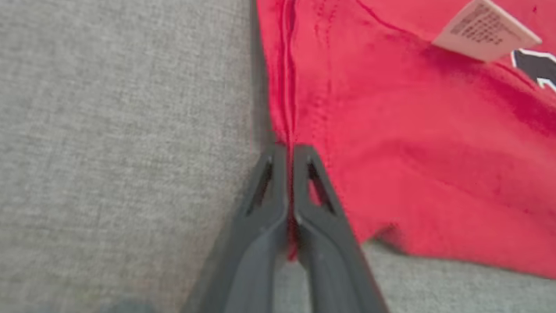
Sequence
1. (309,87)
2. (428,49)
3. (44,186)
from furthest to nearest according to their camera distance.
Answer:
(428,49)
(309,87)
(44,186)

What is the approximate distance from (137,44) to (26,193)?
0.05 meters

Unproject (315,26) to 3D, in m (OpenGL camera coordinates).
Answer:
(0.014, 0.047, -0.135)

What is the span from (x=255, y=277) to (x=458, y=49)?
0.13 meters

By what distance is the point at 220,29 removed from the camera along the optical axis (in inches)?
5.04

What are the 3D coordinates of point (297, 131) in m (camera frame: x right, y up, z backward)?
(0.006, 0.008, -0.116)

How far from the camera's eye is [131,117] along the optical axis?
105 mm

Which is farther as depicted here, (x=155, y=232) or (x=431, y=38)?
(x=431, y=38)

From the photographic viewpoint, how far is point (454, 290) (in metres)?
0.12

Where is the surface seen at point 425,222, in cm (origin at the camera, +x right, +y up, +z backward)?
(4.9, -2.2, -12.4)

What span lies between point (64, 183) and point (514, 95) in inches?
6.67

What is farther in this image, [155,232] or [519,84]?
[519,84]

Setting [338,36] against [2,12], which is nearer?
[2,12]

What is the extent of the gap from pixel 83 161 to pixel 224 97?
0.04 metres

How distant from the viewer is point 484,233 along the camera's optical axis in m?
0.13

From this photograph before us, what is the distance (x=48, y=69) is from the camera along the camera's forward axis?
0.335 feet

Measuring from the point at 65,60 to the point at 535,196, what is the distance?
164 millimetres

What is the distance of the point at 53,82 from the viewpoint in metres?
0.10

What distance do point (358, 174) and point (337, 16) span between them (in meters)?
0.06

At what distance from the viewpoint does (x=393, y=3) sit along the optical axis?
162 millimetres

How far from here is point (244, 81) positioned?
12.3 centimetres

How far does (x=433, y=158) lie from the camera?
0.434 ft

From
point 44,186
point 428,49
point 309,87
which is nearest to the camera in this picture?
point 44,186
